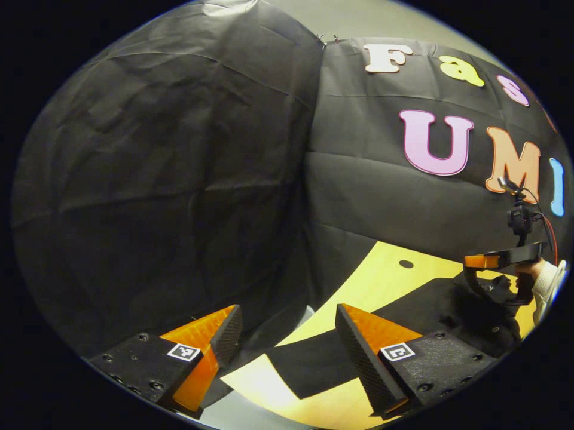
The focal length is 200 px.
Prompt: what is distance of the point at column 295, row 344 to the camera
I need it in centimetres. Roughly is fine. Write numbers in words.
Response: twenty-four centimetres

Prompt: If I drew a straight line from the point at column 294, row 267 to the point at column 158, row 160, how long would it be? I need it in centimetres. Roughly is fine. Write numbers in words.
Response: seventy-seven centimetres

Prompt: i need the depth for the point at column 294, row 267
I need it in centimetres. Roughly is fine. Write numbers in words.
Response: eighty-eight centimetres

Prompt: I want to know how far the point at column 170, row 151 is from the camera. I need it in centimetres. Roughly is fine. Write numbers in words.
Response: thirty centimetres

Prompt: Does the point at column 253, row 273 appear deeper in the image than the point at column 402, row 318? Write 1 for yes and 0 for no.
Response: 1

Prompt: The point at column 166, row 203 from the point at column 402, row 318, distance? I need it in centimetres. Roughly is fine. Write numbers in words.
Response: fifty-four centimetres

Prompt: How far does the camera sit from the point at column 166, row 203? I need it in centimetres. Roughly is fine. Write numbers in words.
Response: thirty-two centimetres

